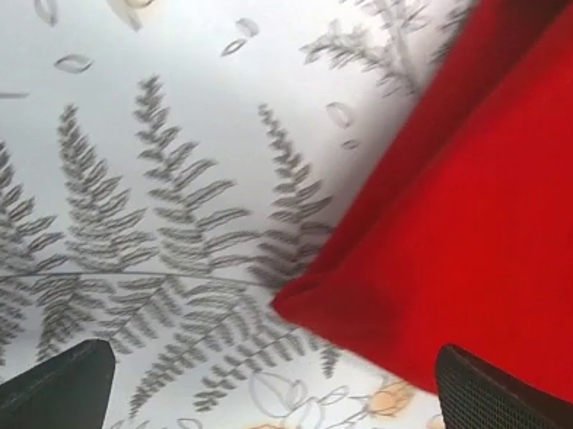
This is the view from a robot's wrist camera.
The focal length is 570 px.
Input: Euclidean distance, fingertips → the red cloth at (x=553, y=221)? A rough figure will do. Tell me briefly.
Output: The fingertips are 4 inches from the red cloth.
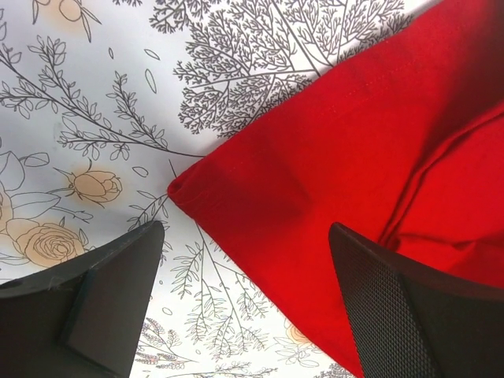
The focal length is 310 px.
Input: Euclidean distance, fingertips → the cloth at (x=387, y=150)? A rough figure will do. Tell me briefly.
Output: The fingertips are 3 inches from the cloth at (x=387, y=150).
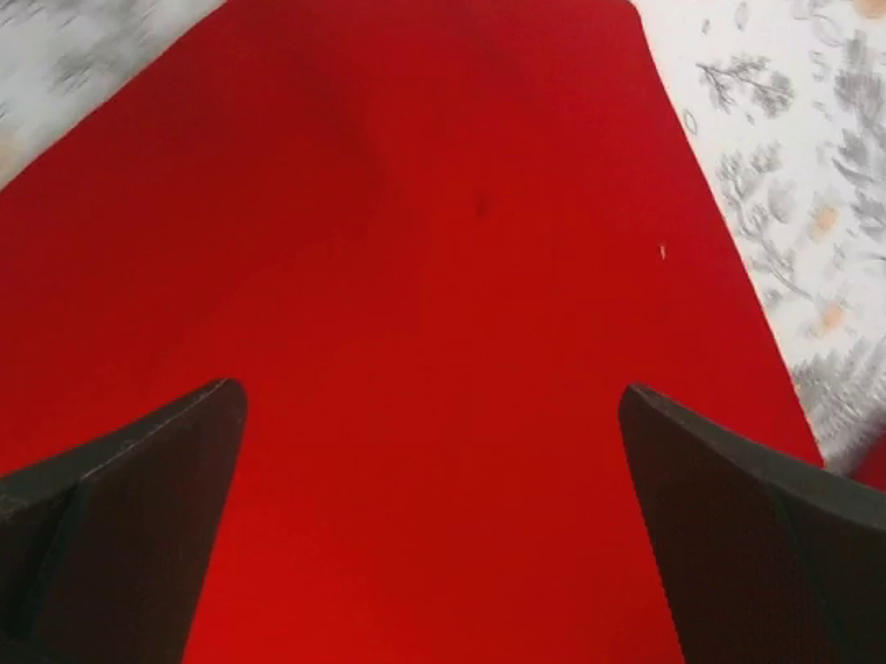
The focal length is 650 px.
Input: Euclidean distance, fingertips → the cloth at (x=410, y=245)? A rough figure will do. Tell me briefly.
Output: The fingertips are 4 inches from the cloth at (x=410, y=245).
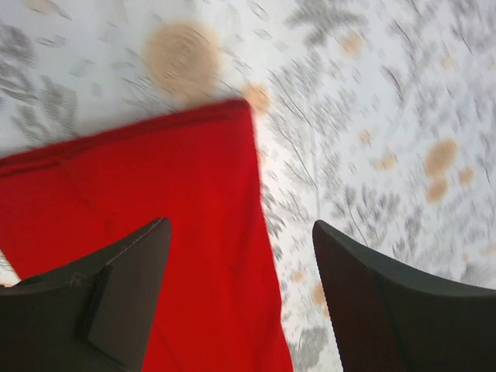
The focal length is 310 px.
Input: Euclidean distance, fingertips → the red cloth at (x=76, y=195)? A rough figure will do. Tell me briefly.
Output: The fingertips are 5 inches from the red cloth.
